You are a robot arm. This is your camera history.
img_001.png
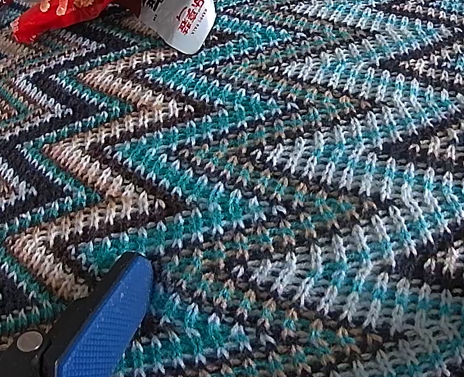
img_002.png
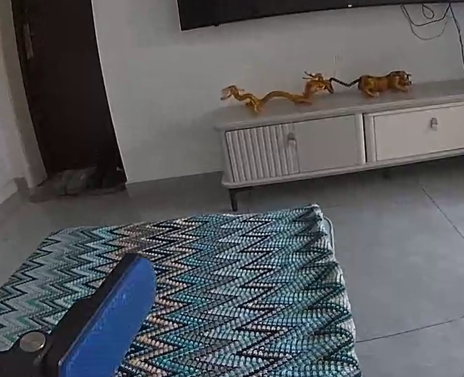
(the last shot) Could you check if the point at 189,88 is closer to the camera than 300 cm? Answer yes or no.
Yes.
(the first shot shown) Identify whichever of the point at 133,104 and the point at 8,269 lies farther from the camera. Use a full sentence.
Of the point at 133,104 and the point at 8,269, the one sitting further away is the point at 133,104.
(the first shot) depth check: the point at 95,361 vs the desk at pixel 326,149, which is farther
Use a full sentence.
Of the point at 95,361 and the desk at pixel 326,149, the one sitting further away is the desk at pixel 326,149.
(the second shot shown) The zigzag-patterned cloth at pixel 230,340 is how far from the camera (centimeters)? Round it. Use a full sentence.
Looking through the camera, the zigzag-patterned cloth at pixel 230,340 is about 44 cm away.
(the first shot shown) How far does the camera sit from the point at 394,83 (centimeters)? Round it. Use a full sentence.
The distance from the camera to the point at 394,83 is 13 cm.
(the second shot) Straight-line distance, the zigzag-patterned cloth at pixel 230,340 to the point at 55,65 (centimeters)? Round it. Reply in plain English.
Straight-line distance, the zigzag-patterned cloth at pixel 230,340 to the point at 55,65: 266 cm.
